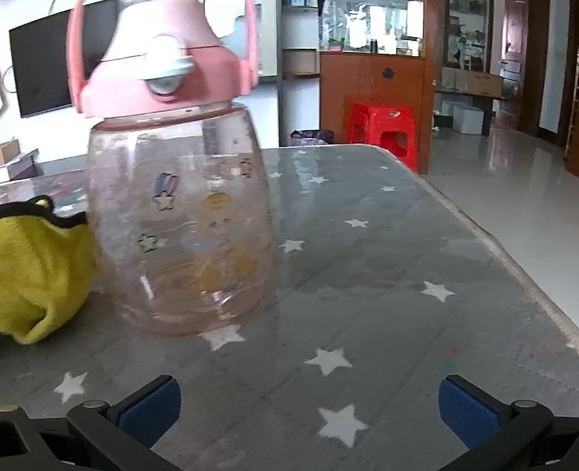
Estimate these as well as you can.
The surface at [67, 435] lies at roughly 7 centimeters from the camera.
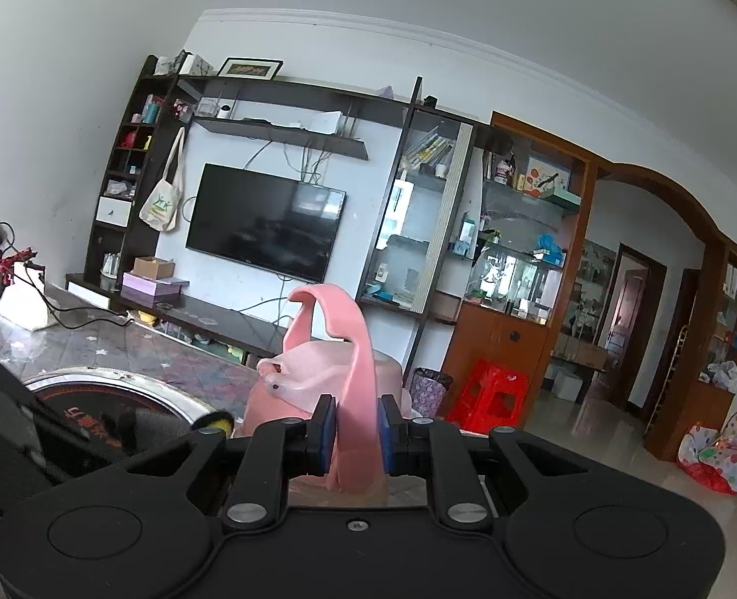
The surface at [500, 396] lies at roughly 215 centimeters from the camera.
